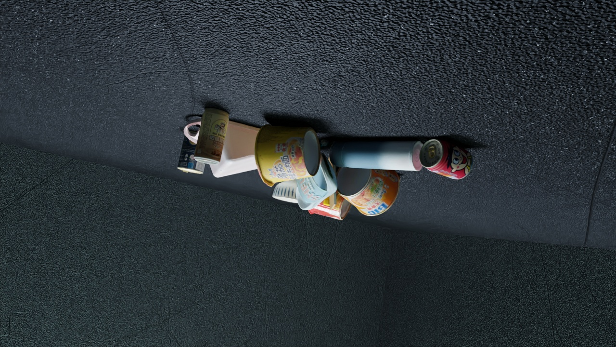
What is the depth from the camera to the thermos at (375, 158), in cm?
98.9
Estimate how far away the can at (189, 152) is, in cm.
127.2
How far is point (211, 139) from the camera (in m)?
0.95
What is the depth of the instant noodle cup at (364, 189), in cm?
117.6
